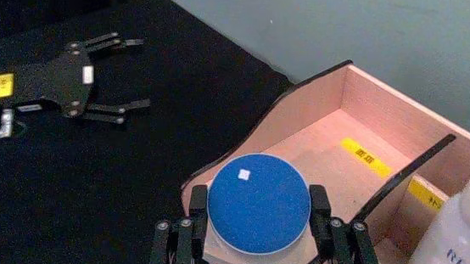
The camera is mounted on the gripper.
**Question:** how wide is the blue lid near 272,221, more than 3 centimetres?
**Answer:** yes

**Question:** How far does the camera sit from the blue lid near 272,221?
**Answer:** about 14.8 centimetres

